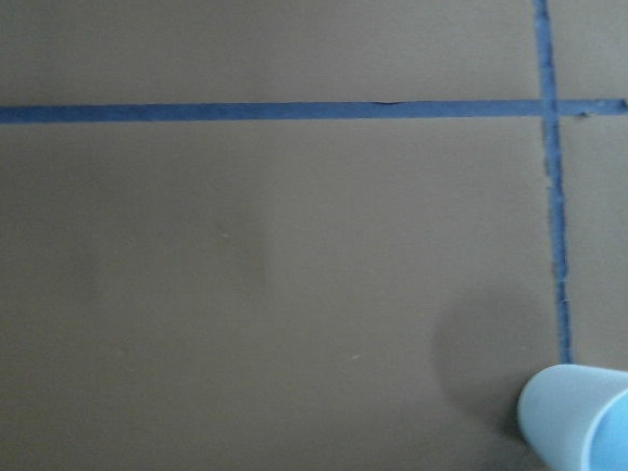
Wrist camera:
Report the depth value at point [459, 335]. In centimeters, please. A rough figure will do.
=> Depth: 30 cm.
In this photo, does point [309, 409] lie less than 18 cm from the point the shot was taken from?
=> nope
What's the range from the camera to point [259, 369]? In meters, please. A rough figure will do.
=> Maybe 0.29 m.
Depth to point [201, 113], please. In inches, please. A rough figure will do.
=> 12 in from the camera.
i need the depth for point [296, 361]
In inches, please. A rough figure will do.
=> The depth is 12 in.
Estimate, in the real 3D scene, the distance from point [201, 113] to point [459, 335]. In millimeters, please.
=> That's roughly 200 mm.
